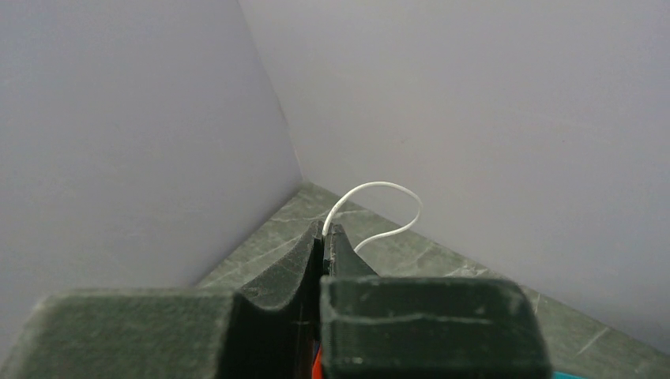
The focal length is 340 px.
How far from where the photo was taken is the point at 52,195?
48.3 cm

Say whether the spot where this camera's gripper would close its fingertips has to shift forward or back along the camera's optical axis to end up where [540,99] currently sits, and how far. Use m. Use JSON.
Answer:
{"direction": "forward", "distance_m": 0.211}

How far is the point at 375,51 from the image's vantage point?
46.6 centimetres

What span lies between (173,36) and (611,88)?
57.6cm

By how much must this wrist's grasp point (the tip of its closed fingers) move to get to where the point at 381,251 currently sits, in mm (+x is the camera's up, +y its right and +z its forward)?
(-104, 83, 515)

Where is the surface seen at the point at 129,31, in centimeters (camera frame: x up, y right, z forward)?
(22.4, -30.4, 48.7)

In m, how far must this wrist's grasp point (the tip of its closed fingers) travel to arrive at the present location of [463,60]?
0.33

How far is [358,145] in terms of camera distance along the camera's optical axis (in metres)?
0.64

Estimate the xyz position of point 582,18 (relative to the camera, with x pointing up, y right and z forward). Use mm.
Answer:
(146, 208, 291)

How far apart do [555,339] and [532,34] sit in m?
0.42

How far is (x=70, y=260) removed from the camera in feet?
1.74

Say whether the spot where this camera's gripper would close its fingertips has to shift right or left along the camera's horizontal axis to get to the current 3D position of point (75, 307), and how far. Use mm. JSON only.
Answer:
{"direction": "left", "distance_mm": 19}

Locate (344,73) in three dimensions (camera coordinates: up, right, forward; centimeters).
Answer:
(18.0, 0.6, 53.9)

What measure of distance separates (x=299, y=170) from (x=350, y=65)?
1.272 ft

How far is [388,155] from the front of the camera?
0.60 m

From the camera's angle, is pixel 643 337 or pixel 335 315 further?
pixel 643 337

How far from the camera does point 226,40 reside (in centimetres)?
60.1

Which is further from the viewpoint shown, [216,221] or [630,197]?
[216,221]

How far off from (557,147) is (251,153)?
0.55 metres

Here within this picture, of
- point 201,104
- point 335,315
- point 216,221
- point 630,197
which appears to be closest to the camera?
point 335,315

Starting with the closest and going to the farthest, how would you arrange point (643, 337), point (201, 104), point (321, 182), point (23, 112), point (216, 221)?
point (23, 112)
point (643, 337)
point (201, 104)
point (216, 221)
point (321, 182)

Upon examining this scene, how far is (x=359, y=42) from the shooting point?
0.48m

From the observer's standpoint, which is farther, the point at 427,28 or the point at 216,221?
the point at 216,221

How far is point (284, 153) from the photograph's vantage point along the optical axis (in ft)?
2.61

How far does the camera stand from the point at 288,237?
0.74 m

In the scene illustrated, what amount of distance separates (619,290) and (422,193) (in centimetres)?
29.8

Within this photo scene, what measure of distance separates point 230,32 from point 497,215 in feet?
1.77
